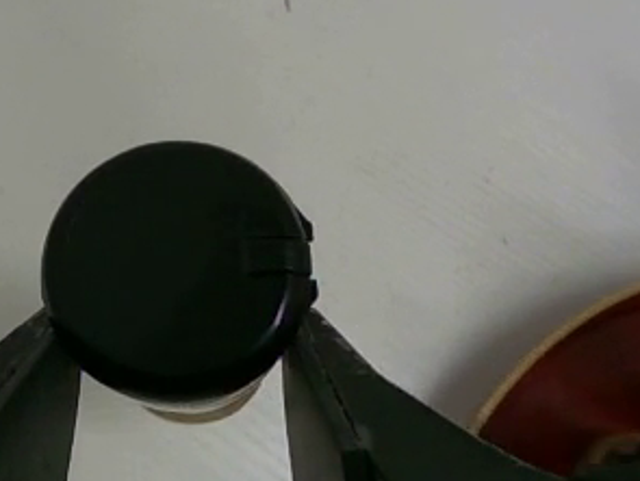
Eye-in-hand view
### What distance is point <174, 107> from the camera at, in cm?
Approx. 29.7 centimeters.

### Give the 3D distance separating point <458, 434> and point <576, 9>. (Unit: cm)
Approx. 30.4 centimeters.

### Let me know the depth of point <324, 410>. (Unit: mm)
Approx. 106 millimeters.

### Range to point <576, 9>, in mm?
Approx. 359 millimeters.

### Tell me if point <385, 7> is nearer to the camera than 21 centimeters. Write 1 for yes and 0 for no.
0

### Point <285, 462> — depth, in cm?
Approx. 27.8 centimeters.

